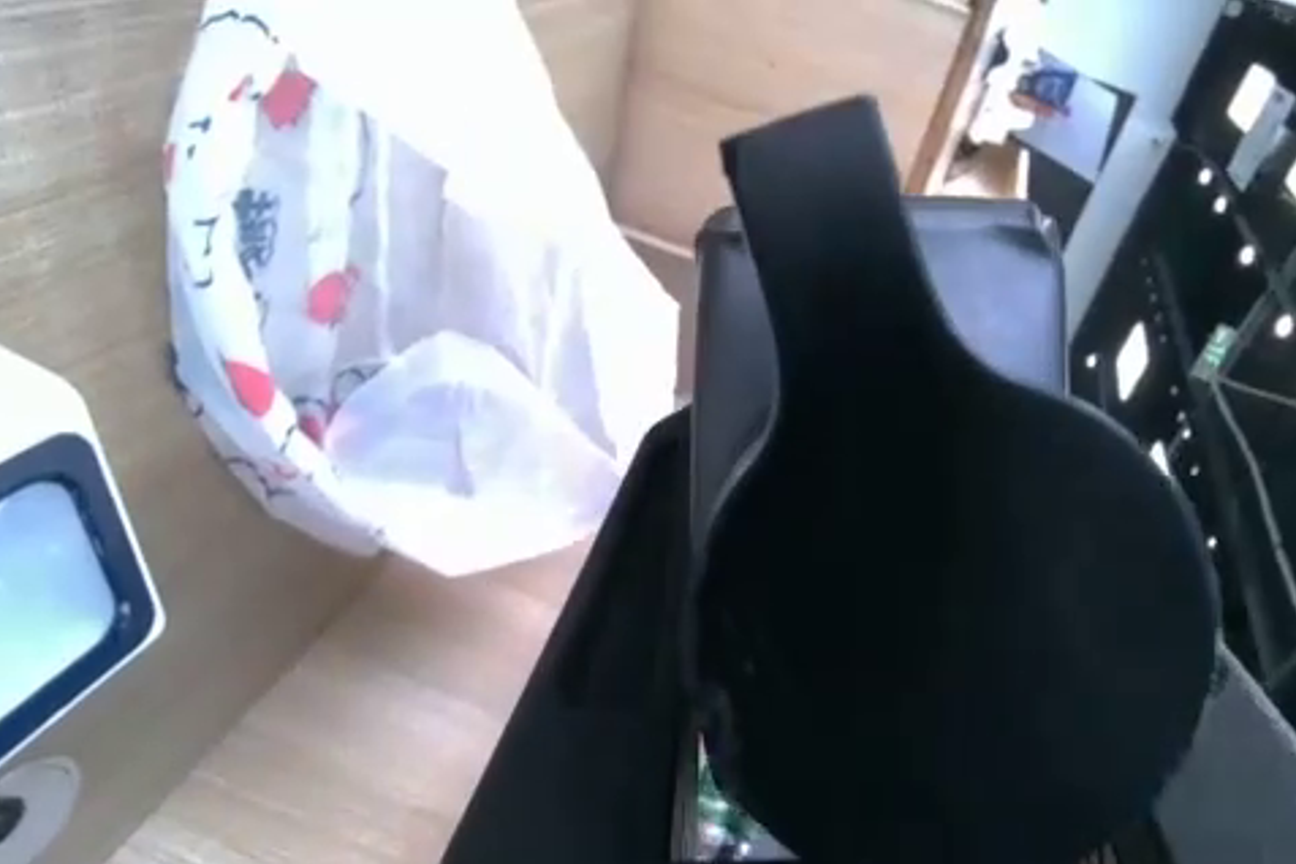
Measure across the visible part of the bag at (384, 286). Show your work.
True size ≈ 21.9 cm
Edges: (172, 286), (658, 286)
Apparent size = 658 − 172 = 486 px
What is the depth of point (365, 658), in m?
0.55
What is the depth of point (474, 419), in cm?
56.2
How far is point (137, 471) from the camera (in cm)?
36.4
